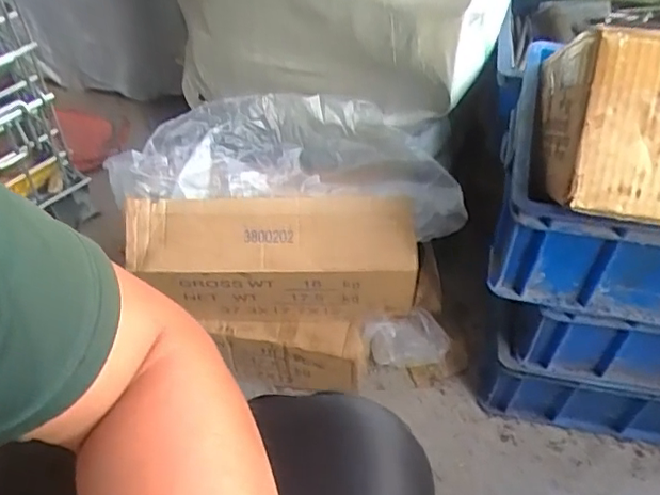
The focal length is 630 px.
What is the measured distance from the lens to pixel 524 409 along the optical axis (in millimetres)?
891

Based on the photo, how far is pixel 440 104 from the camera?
0.83 metres

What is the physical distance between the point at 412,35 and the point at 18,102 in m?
0.54

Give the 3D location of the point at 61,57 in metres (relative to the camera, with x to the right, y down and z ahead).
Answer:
(-0.566, -0.401, 1.332)

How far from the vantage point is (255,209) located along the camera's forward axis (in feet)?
2.65

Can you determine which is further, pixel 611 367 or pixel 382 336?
pixel 382 336

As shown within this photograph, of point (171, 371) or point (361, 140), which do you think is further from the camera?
point (361, 140)

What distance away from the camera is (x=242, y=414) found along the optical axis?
1.202 ft

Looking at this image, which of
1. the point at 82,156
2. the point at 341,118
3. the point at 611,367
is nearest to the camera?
the point at 611,367

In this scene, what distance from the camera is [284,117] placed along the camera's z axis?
33.93 inches

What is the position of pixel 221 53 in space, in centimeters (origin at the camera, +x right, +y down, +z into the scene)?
(-17.1, -30.4, 99.4)

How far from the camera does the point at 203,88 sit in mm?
1044

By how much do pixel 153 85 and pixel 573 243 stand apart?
3.134 feet

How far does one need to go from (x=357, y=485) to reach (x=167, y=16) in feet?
3.11

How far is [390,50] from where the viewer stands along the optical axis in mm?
799

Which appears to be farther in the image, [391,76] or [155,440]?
[391,76]

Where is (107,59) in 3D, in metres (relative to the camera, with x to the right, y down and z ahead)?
(-0.455, -0.384, 1.289)

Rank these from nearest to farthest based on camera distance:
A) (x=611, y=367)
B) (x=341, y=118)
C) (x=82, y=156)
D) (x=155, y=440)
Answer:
(x=155, y=440), (x=611, y=367), (x=341, y=118), (x=82, y=156)

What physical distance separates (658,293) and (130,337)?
1.794ft

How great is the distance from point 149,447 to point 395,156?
59.6 centimetres

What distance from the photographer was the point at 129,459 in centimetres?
32.1

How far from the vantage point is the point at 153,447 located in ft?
1.06

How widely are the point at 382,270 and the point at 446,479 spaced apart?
312 millimetres
